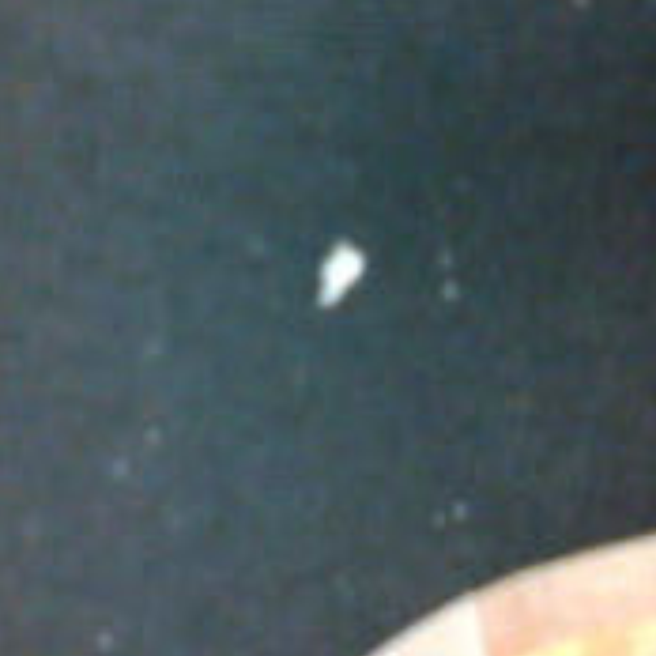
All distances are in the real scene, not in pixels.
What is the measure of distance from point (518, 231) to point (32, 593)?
1.47 inches

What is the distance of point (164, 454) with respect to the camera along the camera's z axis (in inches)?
2.52

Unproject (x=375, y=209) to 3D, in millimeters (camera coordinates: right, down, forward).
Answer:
(3, -5, 60)

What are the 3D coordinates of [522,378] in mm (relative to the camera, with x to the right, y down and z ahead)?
(13, 2, 63)

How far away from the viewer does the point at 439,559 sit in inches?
2.55

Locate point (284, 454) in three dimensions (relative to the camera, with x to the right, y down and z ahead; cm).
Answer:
(-0.3, 0.6, 6.4)

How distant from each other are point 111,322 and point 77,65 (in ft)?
0.04

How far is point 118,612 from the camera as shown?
0.216ft

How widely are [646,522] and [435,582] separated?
15 mm

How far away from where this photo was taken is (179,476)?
0.211 feet

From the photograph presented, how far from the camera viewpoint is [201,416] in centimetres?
6.3

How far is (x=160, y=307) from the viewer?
6.2cm

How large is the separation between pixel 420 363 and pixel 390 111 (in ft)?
0.04

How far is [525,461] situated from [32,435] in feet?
0.11

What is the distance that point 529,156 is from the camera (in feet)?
0.20

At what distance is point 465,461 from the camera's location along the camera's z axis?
64 millimetres

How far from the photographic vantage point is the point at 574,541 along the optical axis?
0.211 feet
